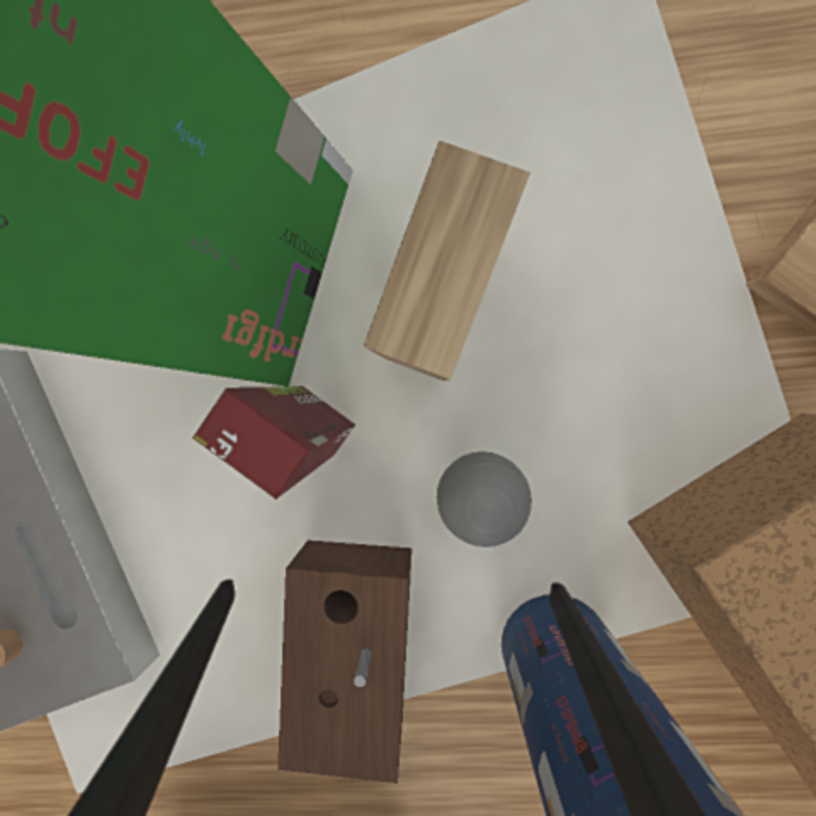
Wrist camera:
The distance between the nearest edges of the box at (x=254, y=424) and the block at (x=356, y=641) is 45 millimetres.
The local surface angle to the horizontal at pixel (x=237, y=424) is 0°.
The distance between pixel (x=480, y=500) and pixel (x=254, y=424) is 96 millimetres.
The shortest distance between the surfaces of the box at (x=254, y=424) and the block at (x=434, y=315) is 36 millimetres.
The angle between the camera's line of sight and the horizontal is 86°.
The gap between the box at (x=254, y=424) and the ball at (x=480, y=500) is 48 millimetres.
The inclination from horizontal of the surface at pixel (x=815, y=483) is 89°.
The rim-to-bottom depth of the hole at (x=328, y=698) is 3 millimetres.
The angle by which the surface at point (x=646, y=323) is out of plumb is 90°.
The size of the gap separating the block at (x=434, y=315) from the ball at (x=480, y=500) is 35 millimetres.
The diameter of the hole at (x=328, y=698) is 9 millimetres.
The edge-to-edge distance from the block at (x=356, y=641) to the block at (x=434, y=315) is 88 millimetres.
